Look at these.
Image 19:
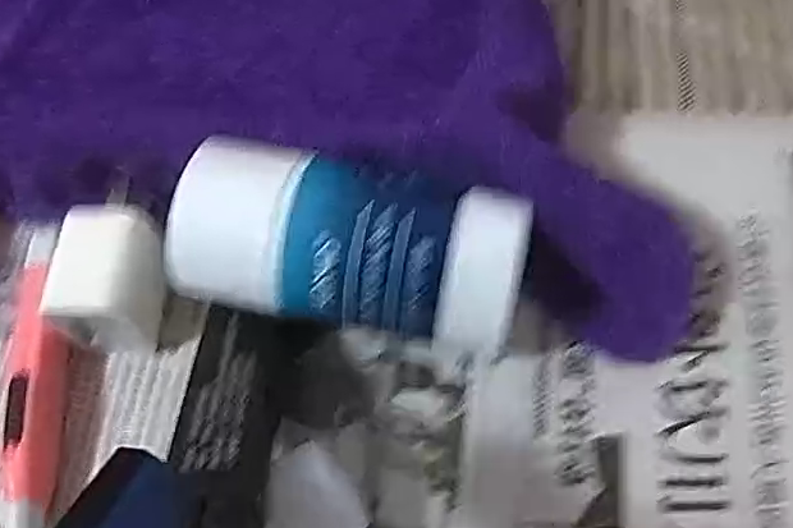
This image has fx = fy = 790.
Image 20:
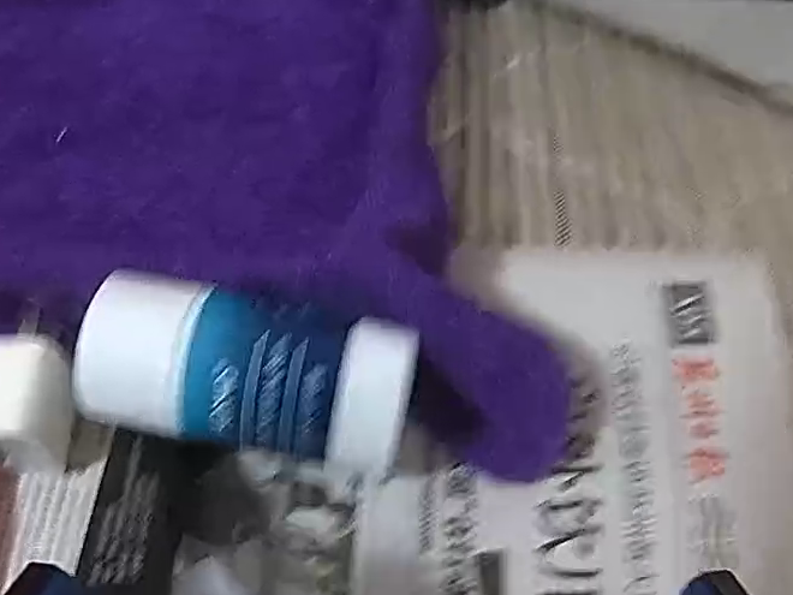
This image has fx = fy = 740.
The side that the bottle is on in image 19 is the left.
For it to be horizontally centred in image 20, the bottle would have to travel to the right.
